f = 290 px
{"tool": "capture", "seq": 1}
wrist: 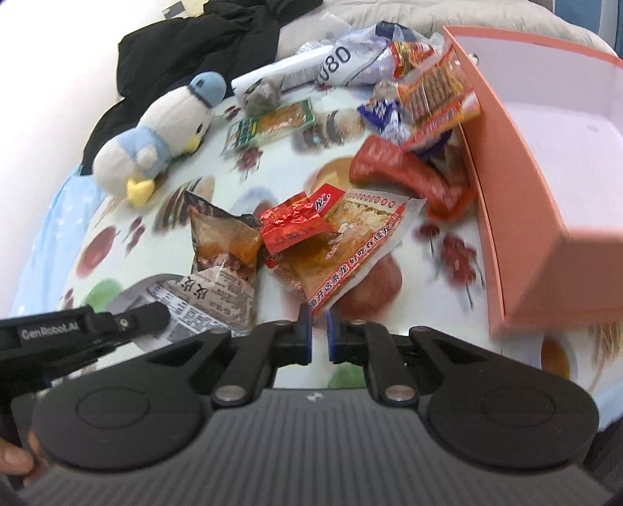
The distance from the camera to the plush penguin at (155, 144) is 37 cm.
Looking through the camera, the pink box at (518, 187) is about 13 cm away.
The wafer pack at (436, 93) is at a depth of 24 cm.
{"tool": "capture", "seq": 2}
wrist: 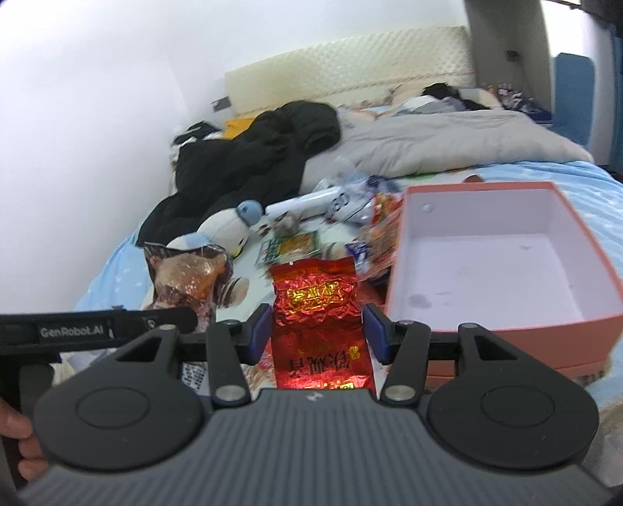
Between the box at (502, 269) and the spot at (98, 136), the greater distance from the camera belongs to the spot at (98, 136).
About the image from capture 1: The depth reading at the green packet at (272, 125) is 40 cm.
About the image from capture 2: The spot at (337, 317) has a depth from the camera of 14 cm.
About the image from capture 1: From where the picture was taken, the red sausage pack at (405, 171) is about 25 cm away.
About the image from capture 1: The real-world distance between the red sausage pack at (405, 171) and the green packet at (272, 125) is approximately 24 cm.
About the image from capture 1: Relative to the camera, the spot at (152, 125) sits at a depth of 37 cm.
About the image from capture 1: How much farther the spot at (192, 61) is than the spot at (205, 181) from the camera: 13 cm.
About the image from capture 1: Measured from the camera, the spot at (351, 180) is 31 cm away.
